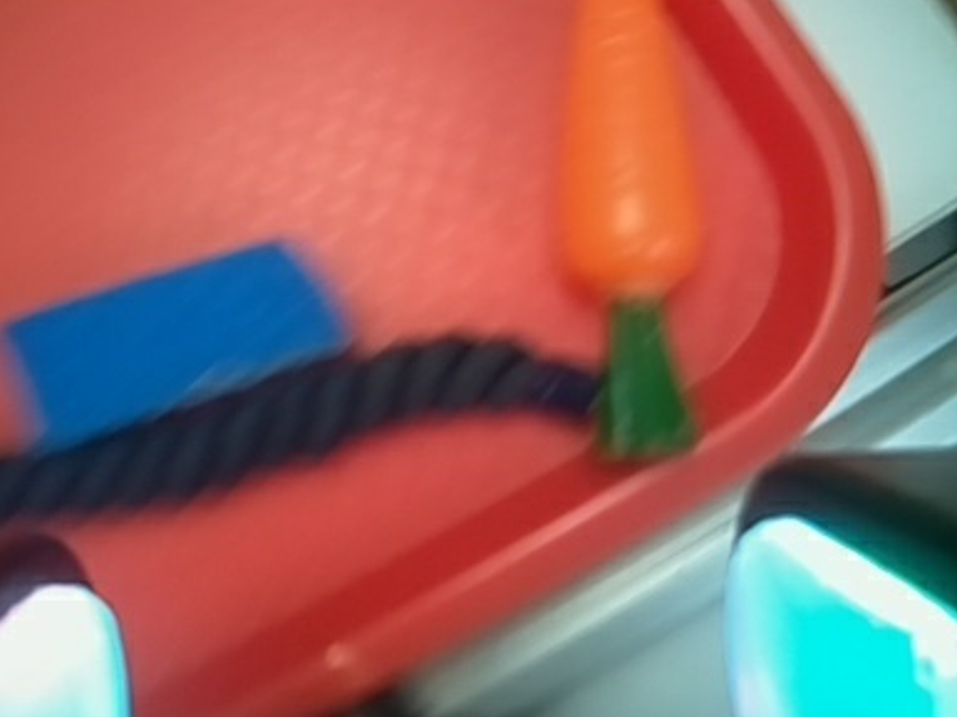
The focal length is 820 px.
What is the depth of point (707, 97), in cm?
19.4
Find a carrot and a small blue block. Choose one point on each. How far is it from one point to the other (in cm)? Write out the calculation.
Carrot: at (633, 212), depth: about 16.8 cm
Small blue block: at (142, 348), depth: about 17.1 cm
Gap in the image plane: about 10.6 cm
Depth gap = 17.1 - 16.8 = 0.3 cm
Total distance = sqrt(gap in the image plane^2 + depth gap^2) = sqrt(10.6^2 + 0.3^2) = 10.6 cm
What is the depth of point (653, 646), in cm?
17.4
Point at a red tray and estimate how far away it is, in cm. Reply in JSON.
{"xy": [21, 130], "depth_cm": 19.8}
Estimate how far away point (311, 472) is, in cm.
18.1
